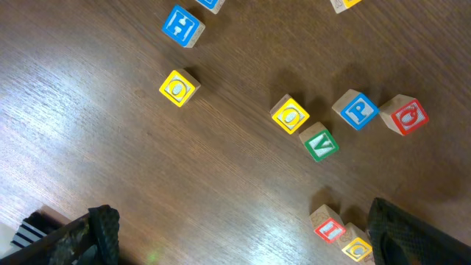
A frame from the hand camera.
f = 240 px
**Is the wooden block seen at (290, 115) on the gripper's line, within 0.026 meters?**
Nope.

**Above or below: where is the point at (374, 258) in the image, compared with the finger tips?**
Below.

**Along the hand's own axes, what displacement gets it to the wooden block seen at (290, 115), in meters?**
0.060 meters right, 0.026 meters down, 0.173 meters forward.

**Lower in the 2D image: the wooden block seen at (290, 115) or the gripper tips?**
The gripper tips.

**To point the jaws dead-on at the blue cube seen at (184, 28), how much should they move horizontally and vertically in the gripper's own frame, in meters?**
0.052 meters left, 0.061 meters up.

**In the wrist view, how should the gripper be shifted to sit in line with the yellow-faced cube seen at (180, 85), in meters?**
0.060 meters left, 0.003 meters up.

